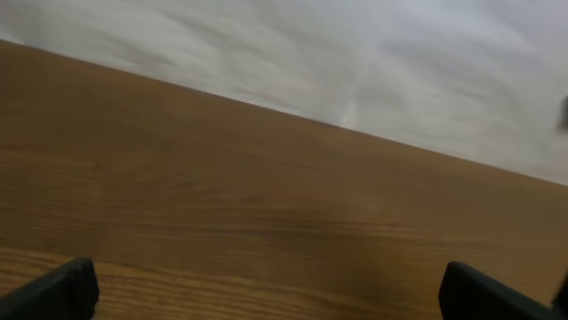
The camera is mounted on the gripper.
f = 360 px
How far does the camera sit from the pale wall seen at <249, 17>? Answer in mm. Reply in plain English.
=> The range from the camera to the pale wall seen at <249, 17> is 555 mm.
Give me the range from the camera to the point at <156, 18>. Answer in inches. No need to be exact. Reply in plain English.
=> From the viewpoint of this photo, the point at <156, 18> is 21 in away.
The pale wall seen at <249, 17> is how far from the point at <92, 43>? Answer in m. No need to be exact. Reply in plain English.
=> The segment joining the point at <92, 43> and the pale wall seen at <249, 17> has a length of 0.25 m.
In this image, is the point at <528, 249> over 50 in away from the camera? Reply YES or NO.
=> NO.
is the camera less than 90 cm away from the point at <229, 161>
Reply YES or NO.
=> YES.
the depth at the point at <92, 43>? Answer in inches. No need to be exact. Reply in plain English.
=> The point at <92, 43> is at a depth of 21 in.
